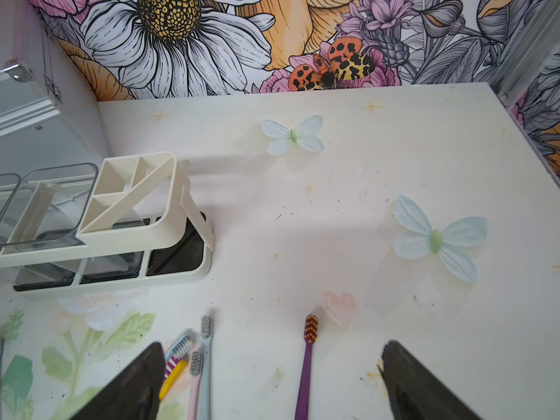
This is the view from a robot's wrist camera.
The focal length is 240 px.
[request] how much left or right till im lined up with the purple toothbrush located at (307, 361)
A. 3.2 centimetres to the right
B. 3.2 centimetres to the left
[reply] A
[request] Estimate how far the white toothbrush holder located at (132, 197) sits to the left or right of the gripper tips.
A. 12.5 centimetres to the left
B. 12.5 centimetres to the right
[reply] A
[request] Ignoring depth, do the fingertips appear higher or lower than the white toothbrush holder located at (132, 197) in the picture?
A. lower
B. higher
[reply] A
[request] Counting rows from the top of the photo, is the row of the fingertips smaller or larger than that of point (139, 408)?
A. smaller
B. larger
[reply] A
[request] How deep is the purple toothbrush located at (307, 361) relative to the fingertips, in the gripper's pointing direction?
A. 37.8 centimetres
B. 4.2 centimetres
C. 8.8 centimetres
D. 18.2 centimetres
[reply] C
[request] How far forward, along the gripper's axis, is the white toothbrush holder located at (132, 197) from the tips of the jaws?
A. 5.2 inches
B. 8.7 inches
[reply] A
